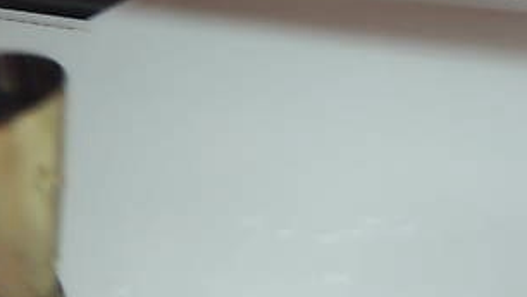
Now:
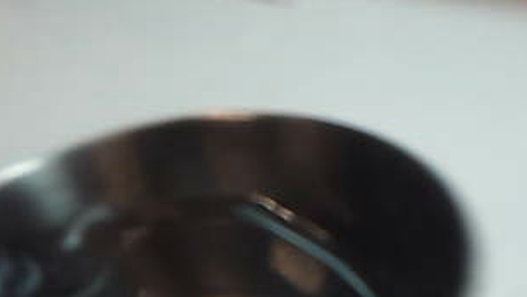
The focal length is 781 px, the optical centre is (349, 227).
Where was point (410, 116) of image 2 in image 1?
[178, 109]
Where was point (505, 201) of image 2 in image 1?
[241, 160]
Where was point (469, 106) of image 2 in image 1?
[224, 99]
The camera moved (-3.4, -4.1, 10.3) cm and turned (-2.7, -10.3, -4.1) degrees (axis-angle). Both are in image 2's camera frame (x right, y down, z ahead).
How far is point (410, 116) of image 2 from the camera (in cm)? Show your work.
In image 1: (178, 109)
Lens distortion: small
Without the rotation = (178, 109) rotated by (2.7, 10.3, 4.1) degrees = (330, 67)
Shift in x = 330 - 410 = -80 px
Pixels from centre = 330 - 349 = -19 px
Depth = (focal length · move right - pixels from centre · move ahead) / shift = (781 · (-3.4) - (-19) · 10.3) / (-80) = (-2655.4 - (-195.7)) / (-80) = -2459.7 / (-80) = 30.7 cm
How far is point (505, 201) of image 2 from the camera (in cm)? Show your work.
In image 1: (241, 160)
Lens distortion: small
Without the rotation = (241, 160) rotated by (2.7, 10.3, 4.1) degrees = (388, 121)
Shift in x = 388 - 505 = -117 px
Pixels from centre = 388 - 349 = 39 px
Depth = (focal length · move right - pixels from centre · move ahead) / shift = (781 · (-3.4) - 39 · 10.3) / (-117) = (-2655.4 - 401.7) / (-117) = -3057.1 / (-117) = 26.1 cm
